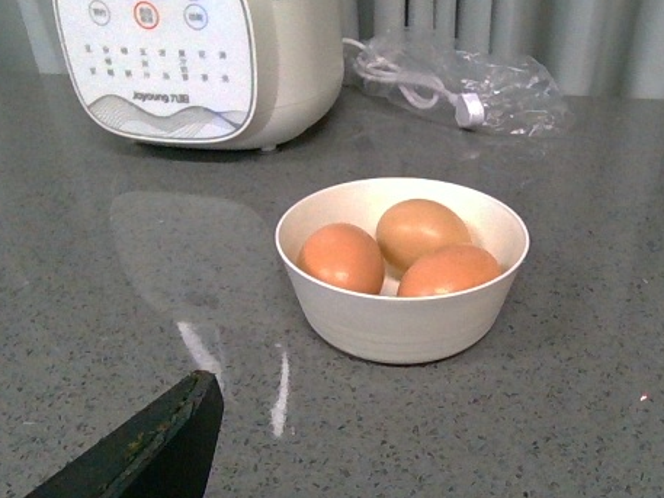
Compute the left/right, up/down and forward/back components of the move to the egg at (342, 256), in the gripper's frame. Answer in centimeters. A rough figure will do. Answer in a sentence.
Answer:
The gripper should go 3 cm to the left, 6 cm down and 16 cm forward.
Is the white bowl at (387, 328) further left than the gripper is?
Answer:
Yes
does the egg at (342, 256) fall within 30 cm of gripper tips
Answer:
Yes
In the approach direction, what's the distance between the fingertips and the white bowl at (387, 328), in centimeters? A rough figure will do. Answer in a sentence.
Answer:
In the pointing direction, the distance still to close between the jaws and the white bowl at (387, 328) is 12 cm.
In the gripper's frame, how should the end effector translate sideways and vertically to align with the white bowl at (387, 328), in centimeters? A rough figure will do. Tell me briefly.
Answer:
You'd move 1 cm to the left and 7 cm down.
